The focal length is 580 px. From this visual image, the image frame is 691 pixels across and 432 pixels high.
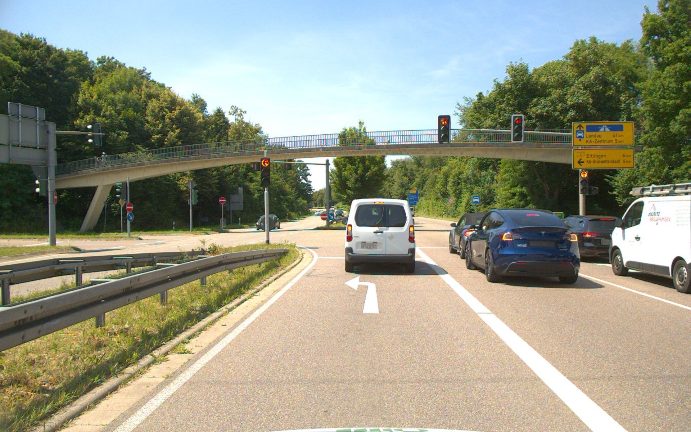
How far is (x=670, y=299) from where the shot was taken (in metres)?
10.5

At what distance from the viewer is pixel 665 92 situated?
91.9 feet

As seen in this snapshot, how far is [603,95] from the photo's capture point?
1770 inches

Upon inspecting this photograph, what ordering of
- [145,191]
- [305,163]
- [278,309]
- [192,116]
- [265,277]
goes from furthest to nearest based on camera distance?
[192,116] > [145,191] > [305,163] > [265,277] > [278,309]

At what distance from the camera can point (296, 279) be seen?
510 inches

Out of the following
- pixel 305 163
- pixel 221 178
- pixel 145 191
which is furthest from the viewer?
pixel 221 178

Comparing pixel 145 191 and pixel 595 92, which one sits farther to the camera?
pixel 145 191

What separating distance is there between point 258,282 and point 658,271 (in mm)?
8742

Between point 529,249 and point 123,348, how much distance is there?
8.64 meters

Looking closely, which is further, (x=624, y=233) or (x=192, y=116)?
(x=192, y=116)

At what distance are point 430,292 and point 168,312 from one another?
499 centimetres

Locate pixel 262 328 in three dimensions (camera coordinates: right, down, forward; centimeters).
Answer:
(-116, 144, 755)

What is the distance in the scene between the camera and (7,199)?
5265 centimetres

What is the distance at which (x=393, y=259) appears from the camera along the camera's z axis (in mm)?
14108

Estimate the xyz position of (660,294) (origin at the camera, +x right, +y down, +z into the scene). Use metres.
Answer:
(5.96, 1.51, 11.18)

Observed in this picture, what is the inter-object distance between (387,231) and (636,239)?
5.90m

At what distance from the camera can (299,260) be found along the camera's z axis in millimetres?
17514

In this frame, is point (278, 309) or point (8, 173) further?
point (8, 173)

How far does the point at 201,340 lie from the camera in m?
6.82

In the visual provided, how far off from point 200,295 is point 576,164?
81.2ft

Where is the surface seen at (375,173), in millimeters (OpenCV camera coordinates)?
(2471, -3732, 58004)

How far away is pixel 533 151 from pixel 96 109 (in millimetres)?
44922

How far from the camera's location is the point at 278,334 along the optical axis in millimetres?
7247
